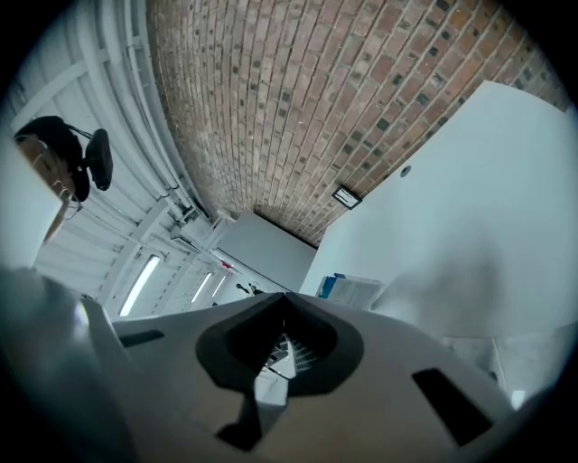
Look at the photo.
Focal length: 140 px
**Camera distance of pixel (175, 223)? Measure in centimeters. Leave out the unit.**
221.4

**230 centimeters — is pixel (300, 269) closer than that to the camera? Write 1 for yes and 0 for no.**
1

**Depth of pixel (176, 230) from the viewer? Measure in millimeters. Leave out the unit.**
2141

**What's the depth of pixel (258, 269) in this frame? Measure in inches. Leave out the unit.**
47.9

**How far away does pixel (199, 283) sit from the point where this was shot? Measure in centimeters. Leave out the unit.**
419.8

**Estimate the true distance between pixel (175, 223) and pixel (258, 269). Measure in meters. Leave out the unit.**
2.178

